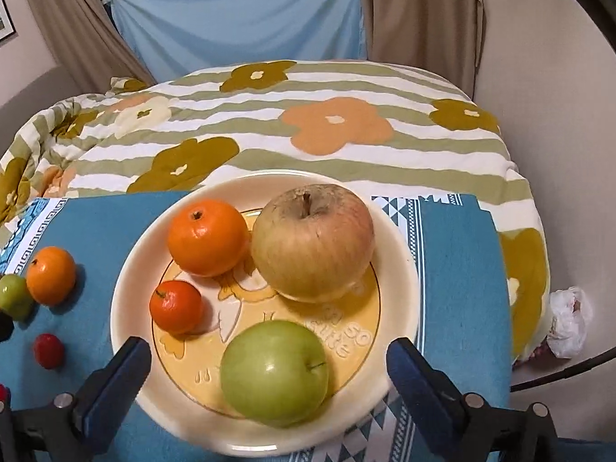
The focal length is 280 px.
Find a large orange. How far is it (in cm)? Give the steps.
Location: (206, 238)
Edges: (172, 256), (244, 219)
Apparent size = √((244 - 172)² + (256 - 219)²) = 81 px
Real size ≈ 5.5 cm
Distance from the camera = focal length · real size / apparent size = 280 · 5.5 / 81 = 19.0 cm
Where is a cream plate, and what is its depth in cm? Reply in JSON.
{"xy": [396, 269], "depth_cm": 15.7}
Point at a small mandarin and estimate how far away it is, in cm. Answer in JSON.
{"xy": [175, 306], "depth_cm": 16.3}
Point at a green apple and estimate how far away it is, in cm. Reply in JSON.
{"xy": [273, 372], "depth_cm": 11.4}
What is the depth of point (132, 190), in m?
0.635
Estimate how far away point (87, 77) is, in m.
1.172
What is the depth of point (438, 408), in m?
0.064
